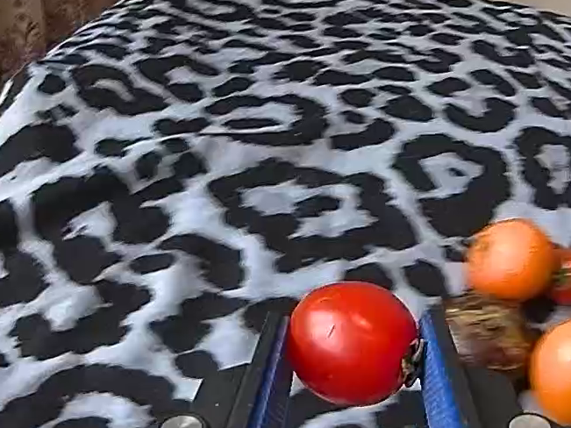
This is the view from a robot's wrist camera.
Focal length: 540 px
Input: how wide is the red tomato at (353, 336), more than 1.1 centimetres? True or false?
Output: True.
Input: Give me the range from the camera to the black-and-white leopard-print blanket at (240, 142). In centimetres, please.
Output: I'd estimate 27.0 centimetres.
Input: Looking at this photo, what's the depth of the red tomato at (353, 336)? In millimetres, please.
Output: Depth: 107 millimetres.
